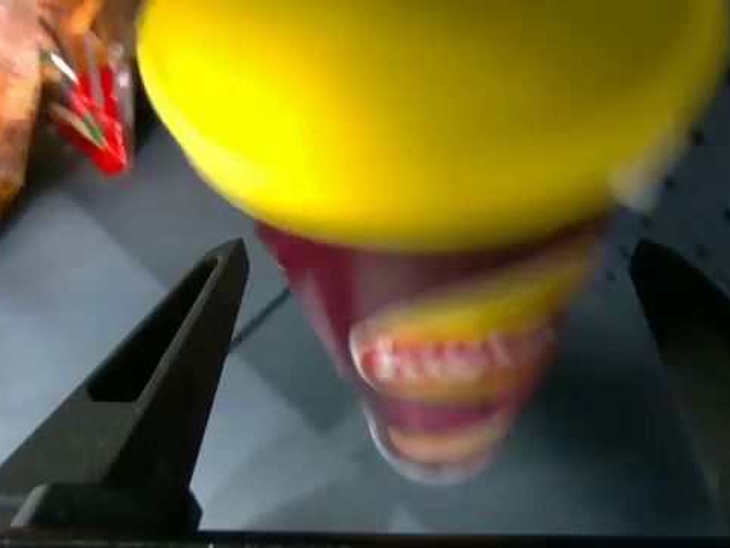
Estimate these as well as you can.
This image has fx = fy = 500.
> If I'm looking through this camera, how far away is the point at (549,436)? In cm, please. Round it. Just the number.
23
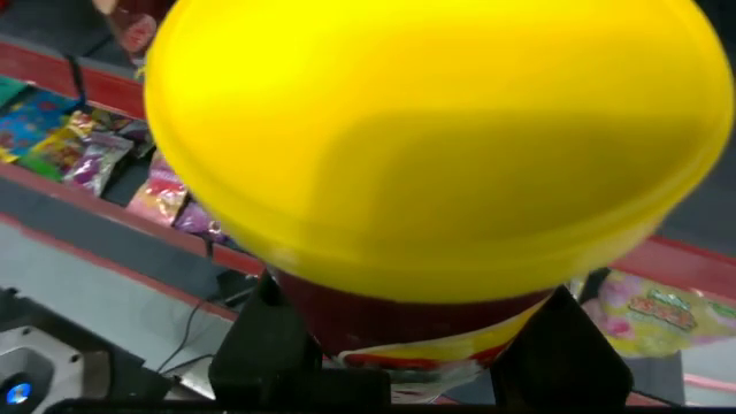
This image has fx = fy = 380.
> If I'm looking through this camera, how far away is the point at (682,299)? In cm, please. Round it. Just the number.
53
